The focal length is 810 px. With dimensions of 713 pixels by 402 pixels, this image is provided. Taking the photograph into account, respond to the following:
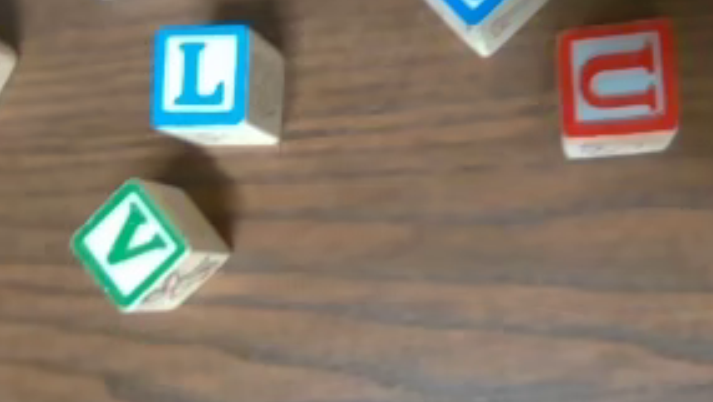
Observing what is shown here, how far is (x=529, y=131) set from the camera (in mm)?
248

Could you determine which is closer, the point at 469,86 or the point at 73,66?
the point at 469,86

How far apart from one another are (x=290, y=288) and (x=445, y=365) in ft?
0.184

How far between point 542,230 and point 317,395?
88 mm

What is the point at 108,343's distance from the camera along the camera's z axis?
279 millimetres

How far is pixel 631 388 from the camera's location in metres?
0.230

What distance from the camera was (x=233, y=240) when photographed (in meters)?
0.271

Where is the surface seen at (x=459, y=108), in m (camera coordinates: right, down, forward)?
(0.033, -0.029, 0.255)

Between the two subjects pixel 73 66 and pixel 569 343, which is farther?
pixel 73 66

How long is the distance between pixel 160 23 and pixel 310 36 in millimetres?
54

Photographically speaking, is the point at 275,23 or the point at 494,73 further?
the point at 275,23

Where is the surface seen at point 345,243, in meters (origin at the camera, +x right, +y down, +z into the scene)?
(-0.003, 0.014, 0.260)

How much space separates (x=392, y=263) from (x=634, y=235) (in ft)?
0.244

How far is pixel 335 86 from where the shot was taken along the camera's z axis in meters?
0.267

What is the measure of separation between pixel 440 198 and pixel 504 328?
0.148 feet

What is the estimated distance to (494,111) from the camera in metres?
0.252

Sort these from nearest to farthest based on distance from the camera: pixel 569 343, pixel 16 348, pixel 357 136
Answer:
1. pixel 569 343
2. pixel 357 136
3. pixel 16 348

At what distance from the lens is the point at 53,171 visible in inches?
11.51

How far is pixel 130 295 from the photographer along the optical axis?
245 millimetres

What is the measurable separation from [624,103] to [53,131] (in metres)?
0.195

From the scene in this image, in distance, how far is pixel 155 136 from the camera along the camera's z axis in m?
0.283

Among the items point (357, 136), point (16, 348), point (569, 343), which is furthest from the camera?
point (16, 348)

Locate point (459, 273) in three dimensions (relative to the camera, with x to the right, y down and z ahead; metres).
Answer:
(0.032, 0.023, 0.248)
